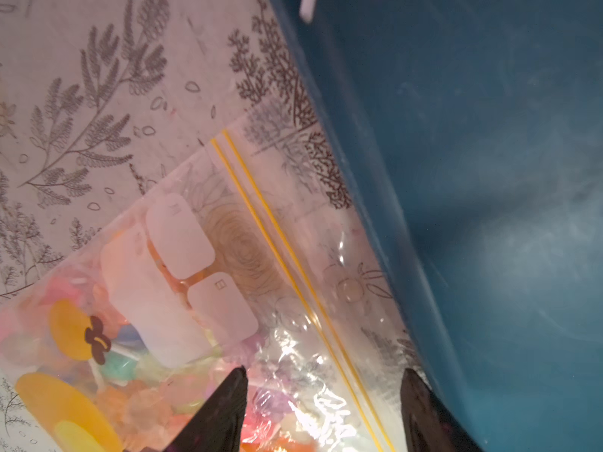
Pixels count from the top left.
Please say distance from gripper finger tip until the ziploc bag near column 172, row 303. Answer in millimetres. Roughly is fine.

About 75 millimeters.

Distance and direction, both horizontal and vertical, from the gripper's aim to the dark blue tray near column 508, row 116 in millimetres? Roughly is fine.

Right 46 millimeters and up 84 millimeters.

Quick check: fingertips to the dark blue tray near column 508, row 116, along the approach axis, how far in millimetres? Roughly is fine.

About 6 millimeters.

